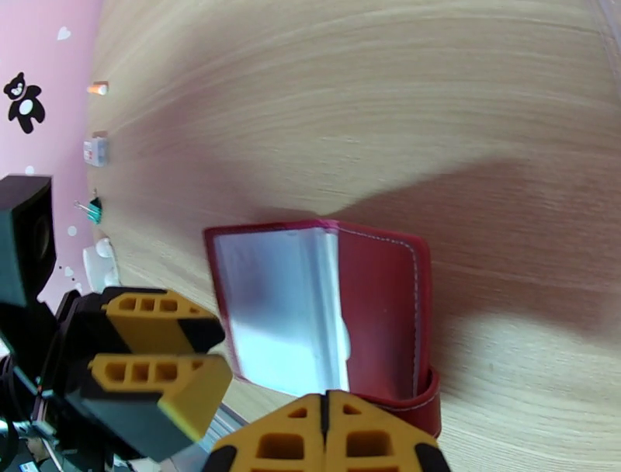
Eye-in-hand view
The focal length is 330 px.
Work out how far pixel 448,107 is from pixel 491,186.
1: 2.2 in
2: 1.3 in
2
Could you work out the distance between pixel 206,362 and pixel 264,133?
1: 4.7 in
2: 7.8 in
1
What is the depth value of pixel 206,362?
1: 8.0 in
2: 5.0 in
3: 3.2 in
2
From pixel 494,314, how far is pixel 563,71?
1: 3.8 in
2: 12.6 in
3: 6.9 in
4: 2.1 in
1
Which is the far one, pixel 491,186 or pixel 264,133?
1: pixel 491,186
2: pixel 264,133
2
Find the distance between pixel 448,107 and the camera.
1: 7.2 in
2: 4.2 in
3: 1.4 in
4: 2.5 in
2
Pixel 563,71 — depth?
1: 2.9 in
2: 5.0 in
1
